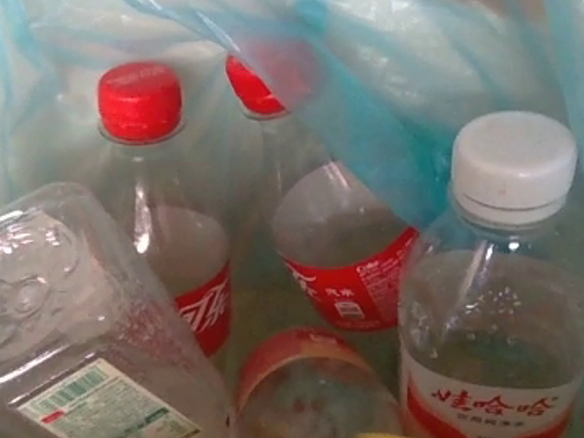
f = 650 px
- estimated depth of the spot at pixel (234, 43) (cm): 21.4
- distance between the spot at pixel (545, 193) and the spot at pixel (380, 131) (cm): 6.5
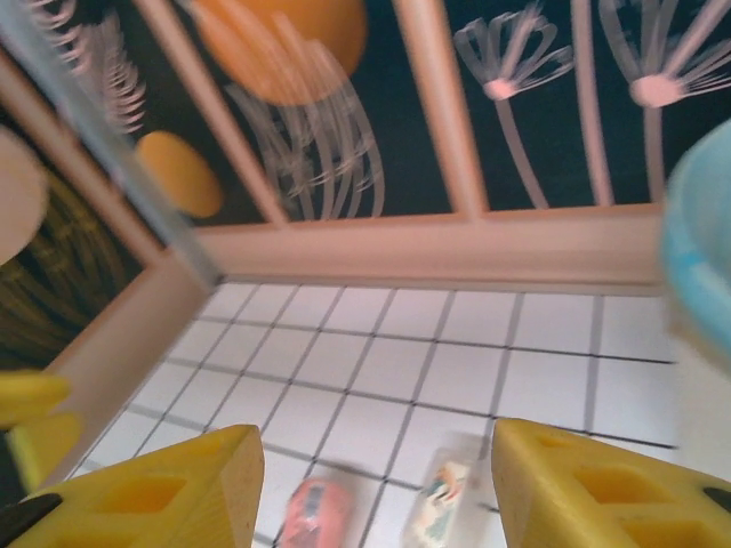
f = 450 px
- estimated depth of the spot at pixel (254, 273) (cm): 93.7
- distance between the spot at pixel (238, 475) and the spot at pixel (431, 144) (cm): 54.5
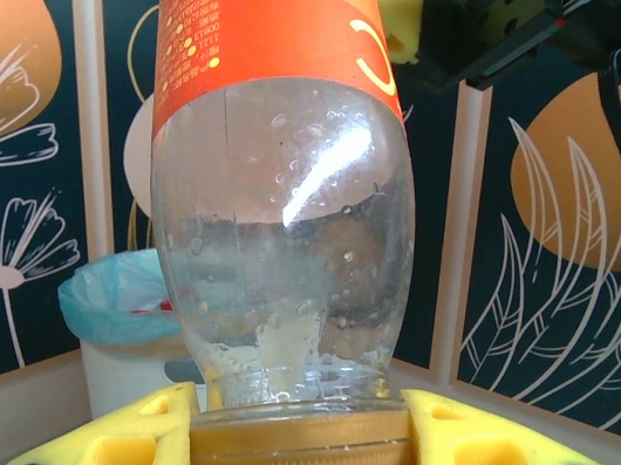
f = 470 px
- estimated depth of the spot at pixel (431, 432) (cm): 7.2
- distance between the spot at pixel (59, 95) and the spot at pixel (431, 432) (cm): 68.4
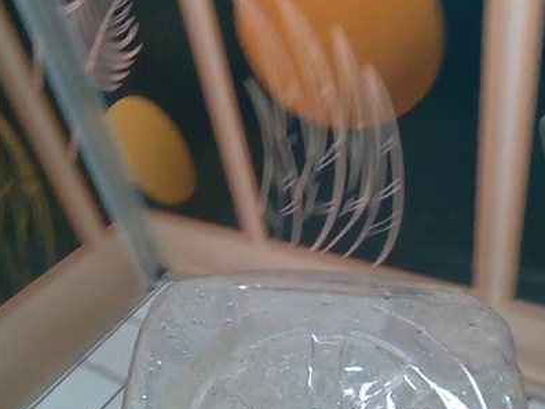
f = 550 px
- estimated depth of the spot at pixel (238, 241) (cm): 84.4
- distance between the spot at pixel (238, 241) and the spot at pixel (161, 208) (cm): 15.9
